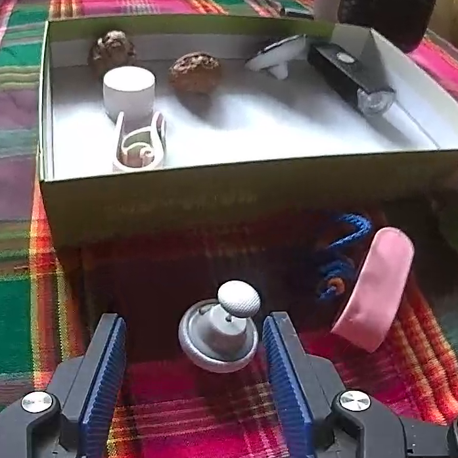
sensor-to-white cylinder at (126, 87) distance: 19.3 cm.
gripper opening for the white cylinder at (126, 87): 2.6 cm.
